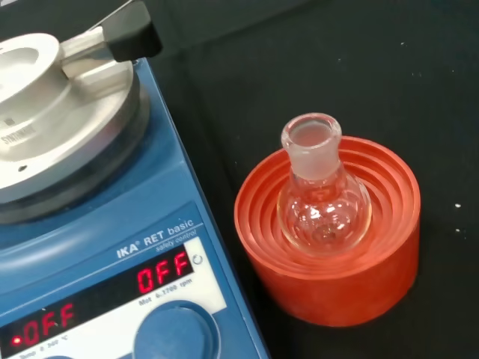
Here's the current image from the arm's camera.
> what length is the round-bottom flask
Somewhere around 0.071 metres.
> Is it the red ribbed stand or the blue hotplate stirrer that's closer to the camera?
Closer: the red ribbed stand
> Please work out how wide the round-bottom flask is.
I'd put it at 0.039 metres.
